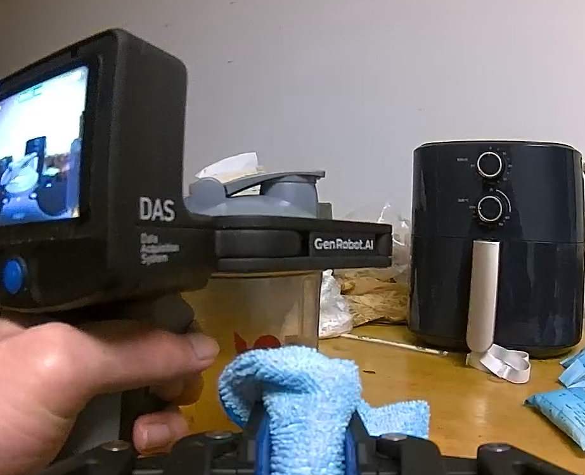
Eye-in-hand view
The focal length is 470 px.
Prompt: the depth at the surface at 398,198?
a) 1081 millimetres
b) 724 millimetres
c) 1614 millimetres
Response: a

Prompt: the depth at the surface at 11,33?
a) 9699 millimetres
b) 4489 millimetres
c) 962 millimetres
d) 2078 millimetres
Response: d

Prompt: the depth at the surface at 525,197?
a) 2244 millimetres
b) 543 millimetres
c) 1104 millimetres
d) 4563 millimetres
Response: b

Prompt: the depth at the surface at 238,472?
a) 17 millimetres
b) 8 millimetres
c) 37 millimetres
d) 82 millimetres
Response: d

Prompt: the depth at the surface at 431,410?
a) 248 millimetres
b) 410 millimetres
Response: b

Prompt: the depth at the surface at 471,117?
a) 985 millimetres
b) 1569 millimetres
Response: a

